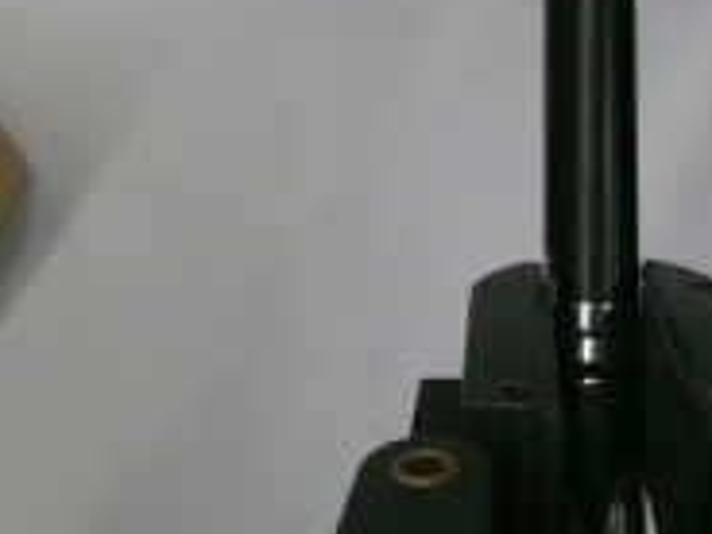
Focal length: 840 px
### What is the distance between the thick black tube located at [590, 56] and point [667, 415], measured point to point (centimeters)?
Roughly 3.8 cm

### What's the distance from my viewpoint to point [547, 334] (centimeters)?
Roughly 8.1 cm

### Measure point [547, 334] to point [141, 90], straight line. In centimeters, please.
Roughly 19.8 cm

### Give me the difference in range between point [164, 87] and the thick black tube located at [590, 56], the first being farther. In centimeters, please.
Roughly 16.7 cm

